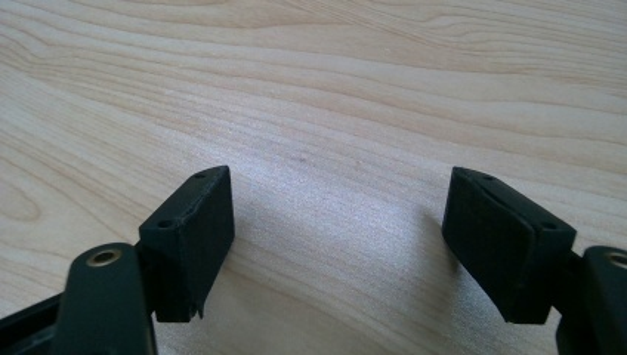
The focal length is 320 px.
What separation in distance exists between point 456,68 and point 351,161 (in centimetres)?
6.8

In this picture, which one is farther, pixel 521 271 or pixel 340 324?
pixel 340 324

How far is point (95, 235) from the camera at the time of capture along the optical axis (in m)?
0.103

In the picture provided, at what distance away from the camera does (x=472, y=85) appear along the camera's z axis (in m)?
0.135

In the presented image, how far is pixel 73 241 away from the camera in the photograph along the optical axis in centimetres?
10.2

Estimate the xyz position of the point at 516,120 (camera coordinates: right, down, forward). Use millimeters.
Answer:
(80, -22, 126)

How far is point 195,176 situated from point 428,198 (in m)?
0.075

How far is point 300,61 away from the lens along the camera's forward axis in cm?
14.1

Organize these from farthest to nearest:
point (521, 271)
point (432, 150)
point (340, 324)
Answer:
point (432, 150)
point (340, 324)
point (521, 271)

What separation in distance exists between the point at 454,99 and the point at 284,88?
70 millimetres

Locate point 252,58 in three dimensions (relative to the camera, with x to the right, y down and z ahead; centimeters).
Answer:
(-2.7, -5.3, 14.2)

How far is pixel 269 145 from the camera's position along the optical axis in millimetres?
120

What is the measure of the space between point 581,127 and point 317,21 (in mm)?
121

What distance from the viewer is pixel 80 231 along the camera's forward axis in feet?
0.341

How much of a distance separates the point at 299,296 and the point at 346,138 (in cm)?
5.9

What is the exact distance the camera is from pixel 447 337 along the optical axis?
3.52 inches

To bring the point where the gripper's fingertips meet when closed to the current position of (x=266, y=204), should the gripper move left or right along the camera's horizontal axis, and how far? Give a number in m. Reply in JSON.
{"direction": "left", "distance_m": 0.024}

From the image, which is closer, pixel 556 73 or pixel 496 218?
pixel 496 218

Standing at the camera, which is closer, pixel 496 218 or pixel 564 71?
pixel 496 218

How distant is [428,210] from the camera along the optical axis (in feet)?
0.354

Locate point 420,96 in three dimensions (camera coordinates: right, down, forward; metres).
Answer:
(0.044, -0.033, 0.132)

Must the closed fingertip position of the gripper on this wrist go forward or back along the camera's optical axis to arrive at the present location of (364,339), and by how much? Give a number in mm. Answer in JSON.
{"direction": "back", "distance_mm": 23}

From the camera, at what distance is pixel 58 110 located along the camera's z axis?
128mm

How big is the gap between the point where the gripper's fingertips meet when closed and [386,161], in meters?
0.022

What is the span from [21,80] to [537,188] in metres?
0.209

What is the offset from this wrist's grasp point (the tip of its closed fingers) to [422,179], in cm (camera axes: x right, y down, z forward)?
(3.0, -0.6, 0.1)

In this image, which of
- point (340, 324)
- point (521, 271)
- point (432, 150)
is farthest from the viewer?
point (432, 150)
